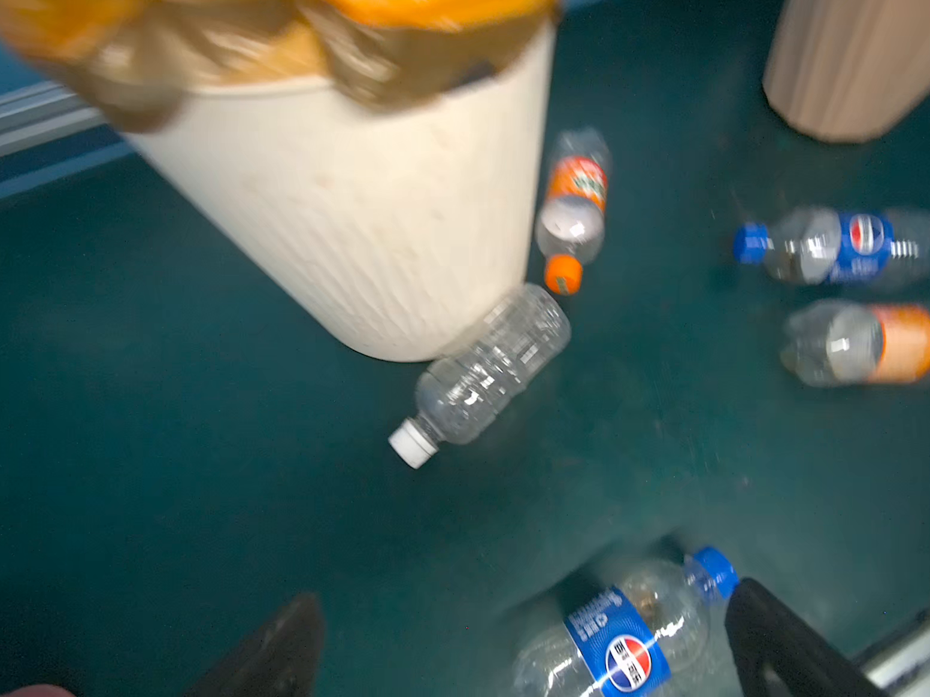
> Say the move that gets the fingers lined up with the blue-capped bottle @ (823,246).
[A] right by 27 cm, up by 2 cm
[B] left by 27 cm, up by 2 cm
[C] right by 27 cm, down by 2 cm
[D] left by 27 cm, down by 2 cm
[A] right by 27 cm, up by 2 cm
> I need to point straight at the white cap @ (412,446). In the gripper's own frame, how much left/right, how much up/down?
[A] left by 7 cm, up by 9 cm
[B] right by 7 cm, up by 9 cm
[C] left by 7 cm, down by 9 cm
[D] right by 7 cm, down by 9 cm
[C] left by 7 cm, down by 9 cm
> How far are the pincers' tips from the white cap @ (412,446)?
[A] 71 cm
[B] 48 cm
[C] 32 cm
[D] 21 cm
[D] 21 cm
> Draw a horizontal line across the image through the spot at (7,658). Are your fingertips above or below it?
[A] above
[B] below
[A] above
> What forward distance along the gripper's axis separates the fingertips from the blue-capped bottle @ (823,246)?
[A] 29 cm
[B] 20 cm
[A] 29 cm
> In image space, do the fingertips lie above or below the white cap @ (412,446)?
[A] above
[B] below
[B] below
